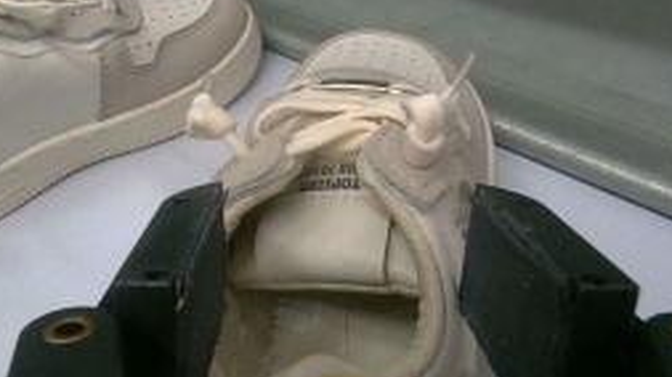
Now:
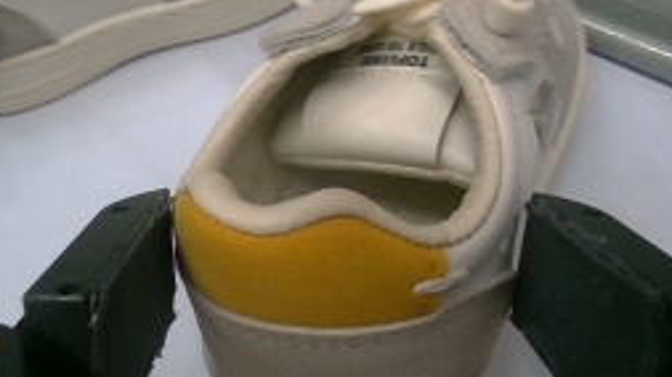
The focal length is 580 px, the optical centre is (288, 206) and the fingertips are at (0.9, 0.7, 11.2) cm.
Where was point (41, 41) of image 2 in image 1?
out of view
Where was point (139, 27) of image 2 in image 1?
[74, 146]
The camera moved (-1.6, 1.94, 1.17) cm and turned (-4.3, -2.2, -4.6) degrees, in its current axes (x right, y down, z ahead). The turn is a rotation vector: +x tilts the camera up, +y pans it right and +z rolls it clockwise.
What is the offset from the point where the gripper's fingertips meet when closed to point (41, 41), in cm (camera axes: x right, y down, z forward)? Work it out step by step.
Match in image 1: out of view, so can't triangulate
Estimated depth ≈ 19.9 cm
Right of the camera = (x − centre x) × depth / focal length = (41 − 288) × 19.9 / 580 = -8.5 cm
Down from the camera = (y − centre y) × depth / focal length = (41 − 206) × 19.9 / 580 = -5.7 cm
From the fingertips = (right, down, depth) − fingertips = (-8.5, -5.7, 19.9) − (0.9, 0.7, 11.2) = (-9.4, -6.4, 8.7) cm
Would the fingertips close on that exact spot? no
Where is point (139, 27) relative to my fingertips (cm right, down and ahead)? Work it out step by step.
Match in image 1: (74, 146)
Lens distortion: small
Corrected for the turn = (74, 146) rotated by (4.3, 2.2, 4.6) degrees = (104, 87)
Parallax in y = 87 − 27 = 60 px
Pixels from centre = 87 − 206 = -119 px
Depth = (focal length × move down − pixels from centre × move ahead) / parallax = (580 × 1.94 − (-119) × 1.17) / 60 = (1125.2 − (-139.23)) / 60 = 1264.43 / 60 = 21.1 cm
Right of the camera = (x − centre x) × depth / focal length = (139 − 288) × 21.1 / 580 = -5.4 cm
Down from the camera = (y − centre y) × depth / focal length = (27 − 206) × 21.1 / 580 = -6.5 cm
From the fingertips = (right, down, depth) − fingertips = (-5.4, -6.5, 21.1) − (0.9, 0.7, 11.2) = (-6.3, -7.2, 9.9) cm
Would the fingertips close on that exact spot? no
